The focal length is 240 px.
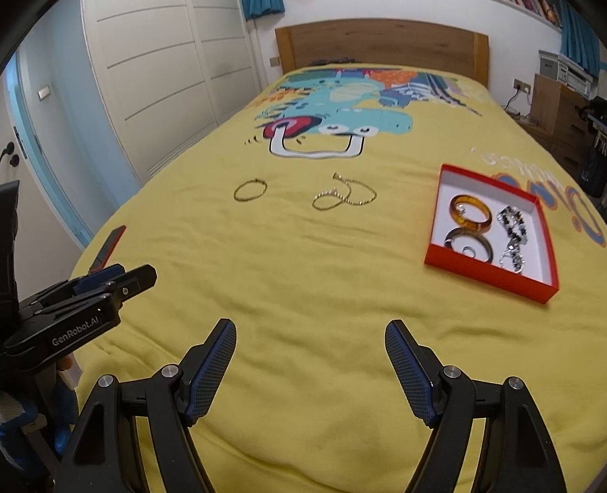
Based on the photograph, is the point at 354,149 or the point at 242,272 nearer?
the point at 242,272

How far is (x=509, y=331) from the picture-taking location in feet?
0.62

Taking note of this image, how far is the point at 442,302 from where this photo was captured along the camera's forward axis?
0.24m

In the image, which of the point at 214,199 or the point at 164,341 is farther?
the point at 214,199

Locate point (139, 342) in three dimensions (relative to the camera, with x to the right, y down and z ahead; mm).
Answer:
(-241, 135, 274)

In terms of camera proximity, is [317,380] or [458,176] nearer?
[317,380]

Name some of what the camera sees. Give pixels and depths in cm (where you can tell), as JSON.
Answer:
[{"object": "red case", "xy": [109, 252], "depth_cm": 46.7}, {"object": "dark ring bangle", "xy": [469, 244]}, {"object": "gold bangle", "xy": [250, 190]}, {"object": "amber bangle", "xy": [471, 213]}, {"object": "red tray", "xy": [491, 273], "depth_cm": 22.5}, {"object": "gold chain", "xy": [343, 194]}]

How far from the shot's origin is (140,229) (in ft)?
1.61

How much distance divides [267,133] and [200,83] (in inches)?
37.57

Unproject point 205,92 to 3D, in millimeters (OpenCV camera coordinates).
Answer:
(-612, -968, 1199)

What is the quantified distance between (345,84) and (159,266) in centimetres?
124.1

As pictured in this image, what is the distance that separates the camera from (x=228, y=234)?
39.0 cm

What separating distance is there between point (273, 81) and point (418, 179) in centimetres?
191.4

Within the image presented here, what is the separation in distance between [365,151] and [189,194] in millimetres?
416

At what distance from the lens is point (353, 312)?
258mm

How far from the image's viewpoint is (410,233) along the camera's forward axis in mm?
316

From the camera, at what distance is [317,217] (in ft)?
1.22

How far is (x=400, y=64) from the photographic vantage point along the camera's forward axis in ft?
4.10
